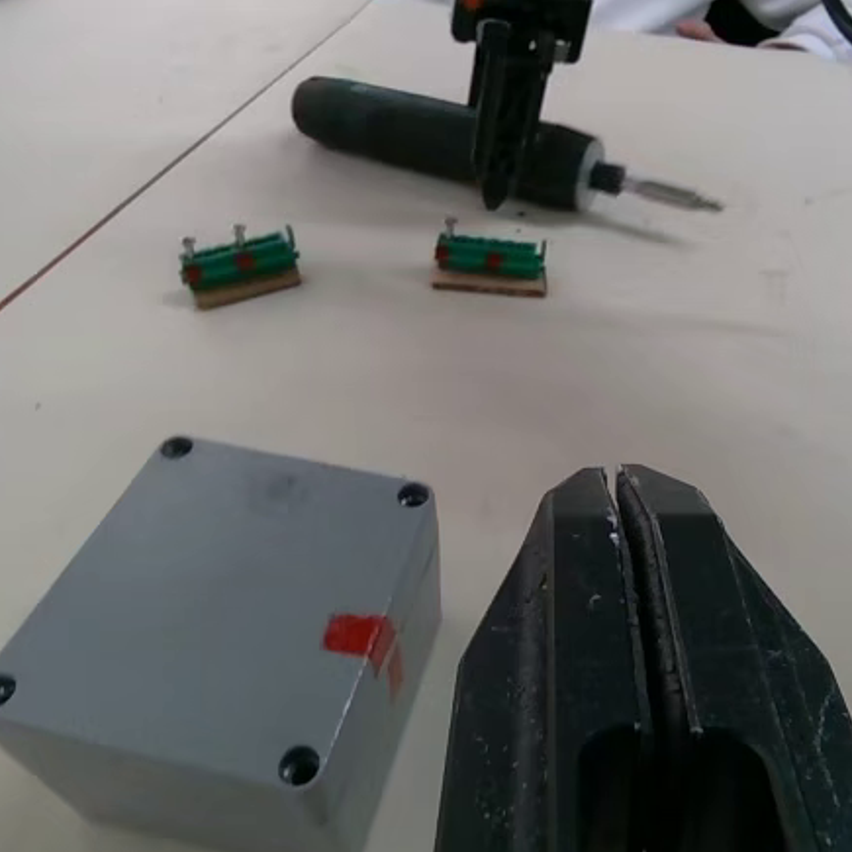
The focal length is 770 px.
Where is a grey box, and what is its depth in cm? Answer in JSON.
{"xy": [206, 684], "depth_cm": 14.9}
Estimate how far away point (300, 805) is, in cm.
14.0
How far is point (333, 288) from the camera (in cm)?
32.9
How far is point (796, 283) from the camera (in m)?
0.36
